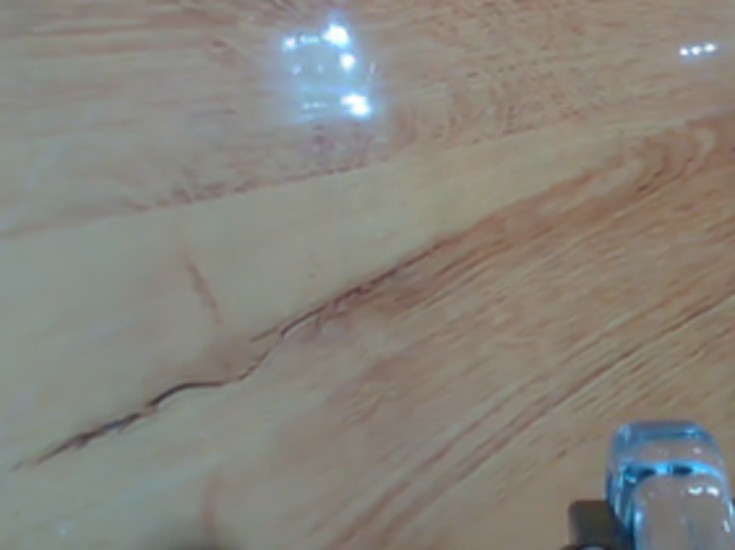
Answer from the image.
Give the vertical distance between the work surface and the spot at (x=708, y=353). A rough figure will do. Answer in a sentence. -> It's 0 cm up.
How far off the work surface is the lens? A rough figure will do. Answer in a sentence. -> It's 32 cm up.
